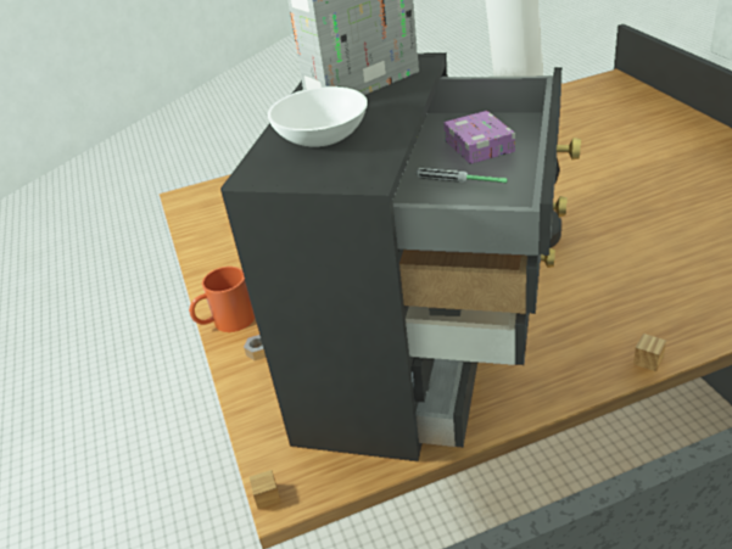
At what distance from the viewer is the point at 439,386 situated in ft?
3.66

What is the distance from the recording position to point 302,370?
3.176 feet

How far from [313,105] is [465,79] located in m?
0.26

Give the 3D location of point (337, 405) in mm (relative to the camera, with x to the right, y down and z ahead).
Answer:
(-38, 179, 995)

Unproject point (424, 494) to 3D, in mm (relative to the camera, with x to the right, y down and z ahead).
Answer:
(149, 563, 1869)

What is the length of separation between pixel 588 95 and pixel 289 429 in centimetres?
129.1

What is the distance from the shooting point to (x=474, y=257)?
943 mm

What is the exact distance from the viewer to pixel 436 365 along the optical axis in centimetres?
115.2

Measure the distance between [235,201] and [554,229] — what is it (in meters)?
0.75

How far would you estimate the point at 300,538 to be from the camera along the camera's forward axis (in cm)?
181.1

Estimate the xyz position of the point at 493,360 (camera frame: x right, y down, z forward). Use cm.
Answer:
(15.9, 10.7, 90.7)

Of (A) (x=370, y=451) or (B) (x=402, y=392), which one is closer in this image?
(B) (x=402, y=392)

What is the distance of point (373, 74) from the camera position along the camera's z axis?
97.7 centimetres

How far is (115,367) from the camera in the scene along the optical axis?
7.876ft

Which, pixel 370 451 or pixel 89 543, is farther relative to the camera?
pixel 89 543

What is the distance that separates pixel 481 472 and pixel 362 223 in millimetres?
1281

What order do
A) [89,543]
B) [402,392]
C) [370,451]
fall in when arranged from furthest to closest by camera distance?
[89,543]
[370,451]
[402,392]

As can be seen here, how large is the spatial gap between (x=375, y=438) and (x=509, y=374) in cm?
25.5

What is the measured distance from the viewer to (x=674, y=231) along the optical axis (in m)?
1.39

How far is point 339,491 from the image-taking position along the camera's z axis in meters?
1.00

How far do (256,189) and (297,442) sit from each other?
42.5 centimetres

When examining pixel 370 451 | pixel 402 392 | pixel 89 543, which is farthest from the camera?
pixel 89 543
